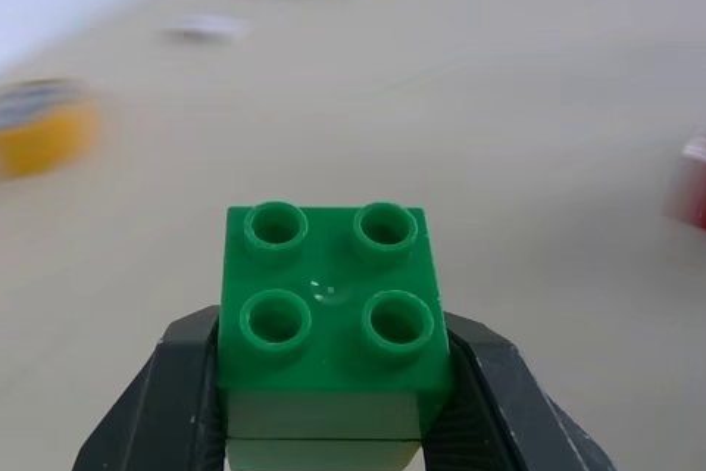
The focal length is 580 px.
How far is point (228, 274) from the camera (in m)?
0.09
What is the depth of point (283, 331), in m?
0.08
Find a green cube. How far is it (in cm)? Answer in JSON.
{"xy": [334, 339], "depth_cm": 8.0}
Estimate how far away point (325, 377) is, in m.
0.08
